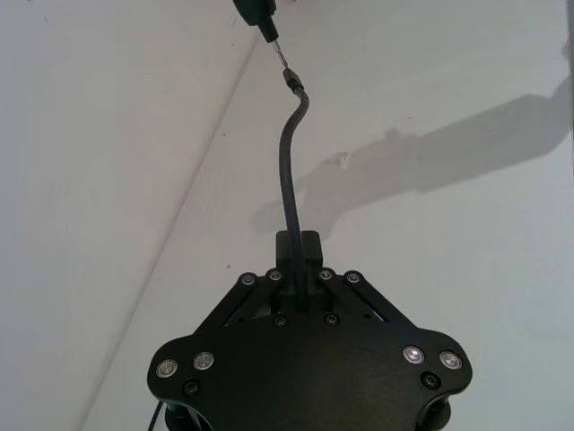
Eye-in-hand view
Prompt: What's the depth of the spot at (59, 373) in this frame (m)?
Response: 0.445 metres

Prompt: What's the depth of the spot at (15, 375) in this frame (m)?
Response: 0.407 metres

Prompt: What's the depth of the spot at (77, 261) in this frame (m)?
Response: 0.487 metres

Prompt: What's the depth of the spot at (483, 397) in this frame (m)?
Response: 0.256 metres

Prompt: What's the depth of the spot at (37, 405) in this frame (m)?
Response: 0.419 metres

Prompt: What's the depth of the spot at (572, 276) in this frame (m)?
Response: 0.267 metres

